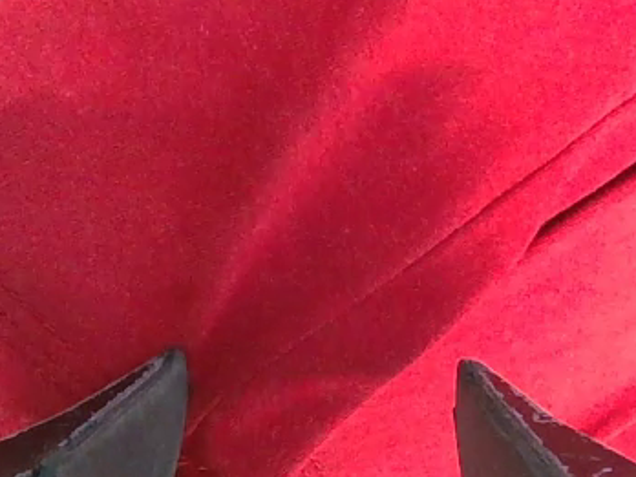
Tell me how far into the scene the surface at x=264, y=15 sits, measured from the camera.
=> 12.6 cm.
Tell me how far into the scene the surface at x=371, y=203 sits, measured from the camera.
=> 15.0 cm.
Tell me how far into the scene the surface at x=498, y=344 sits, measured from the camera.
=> 18.6 cm.
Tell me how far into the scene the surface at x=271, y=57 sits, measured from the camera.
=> 13.0 cm.
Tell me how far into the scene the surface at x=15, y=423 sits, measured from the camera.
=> 14.1 cm.
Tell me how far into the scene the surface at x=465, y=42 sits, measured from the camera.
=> 14.4 cm.
